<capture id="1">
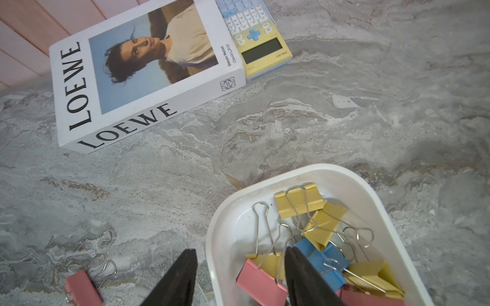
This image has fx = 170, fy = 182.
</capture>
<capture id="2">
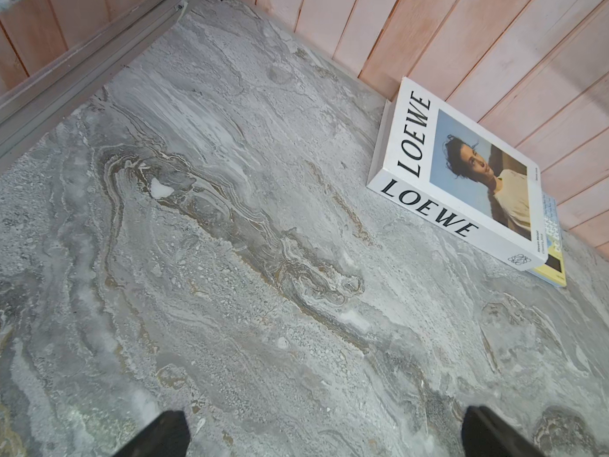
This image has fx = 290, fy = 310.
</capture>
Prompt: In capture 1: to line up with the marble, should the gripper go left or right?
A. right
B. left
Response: A

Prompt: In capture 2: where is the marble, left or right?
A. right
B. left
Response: B

